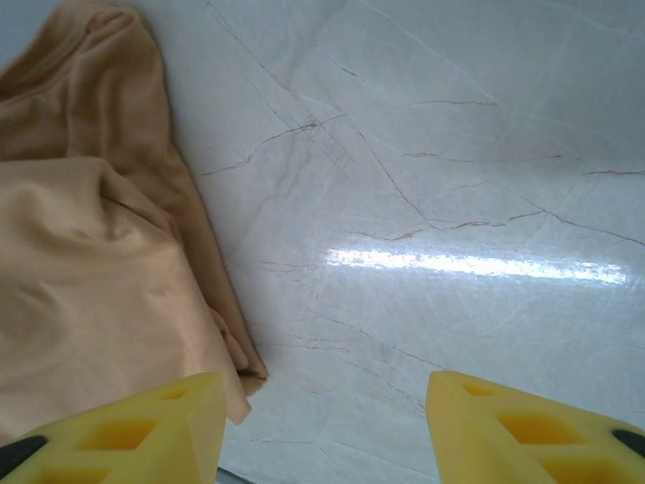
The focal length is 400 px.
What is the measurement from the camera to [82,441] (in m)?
0.063

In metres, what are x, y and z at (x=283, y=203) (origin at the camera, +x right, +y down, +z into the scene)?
(-0.014, -0.017, 0.169)

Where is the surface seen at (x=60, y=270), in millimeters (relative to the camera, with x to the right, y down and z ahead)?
(-125, 13, 190)

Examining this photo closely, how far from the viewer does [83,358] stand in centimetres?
21.4

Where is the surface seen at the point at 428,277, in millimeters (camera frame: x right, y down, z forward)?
(43, 13, 152)

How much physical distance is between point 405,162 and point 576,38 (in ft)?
0.184

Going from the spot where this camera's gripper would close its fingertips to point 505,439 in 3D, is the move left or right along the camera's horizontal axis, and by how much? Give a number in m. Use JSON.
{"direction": "right", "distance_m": 0.028}

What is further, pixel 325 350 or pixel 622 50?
pixel 325 350

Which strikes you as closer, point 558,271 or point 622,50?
point 622,50

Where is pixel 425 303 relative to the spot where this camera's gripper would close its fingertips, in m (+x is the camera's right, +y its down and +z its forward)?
(0.042, -0.011, 0.066)

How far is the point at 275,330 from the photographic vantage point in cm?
21.2

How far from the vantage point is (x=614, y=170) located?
0.355ft

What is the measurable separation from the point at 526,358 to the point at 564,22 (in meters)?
0.112

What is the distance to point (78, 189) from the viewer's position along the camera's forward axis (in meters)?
0.169

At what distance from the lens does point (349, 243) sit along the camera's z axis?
163 millimetres

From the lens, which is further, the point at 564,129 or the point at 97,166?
the point at 97,166

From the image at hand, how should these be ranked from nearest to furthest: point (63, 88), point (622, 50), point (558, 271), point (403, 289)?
point (622, 50)
point (558, 271)
point (403, 289)
point (63, 88)

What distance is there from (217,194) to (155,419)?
0.424 feet

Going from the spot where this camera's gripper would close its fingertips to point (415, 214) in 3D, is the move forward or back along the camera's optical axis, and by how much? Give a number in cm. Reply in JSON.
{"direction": "forward", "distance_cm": 5.0}

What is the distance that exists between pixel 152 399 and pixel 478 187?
0.110m

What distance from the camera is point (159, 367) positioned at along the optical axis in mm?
214

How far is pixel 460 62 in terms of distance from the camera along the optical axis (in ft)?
0.372

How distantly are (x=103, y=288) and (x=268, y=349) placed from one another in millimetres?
91

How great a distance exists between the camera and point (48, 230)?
7.10 inches

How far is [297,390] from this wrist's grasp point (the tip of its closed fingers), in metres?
0.146

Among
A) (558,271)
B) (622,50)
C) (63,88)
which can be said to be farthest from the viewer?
(63,88)

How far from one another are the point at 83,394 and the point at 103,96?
0.163m
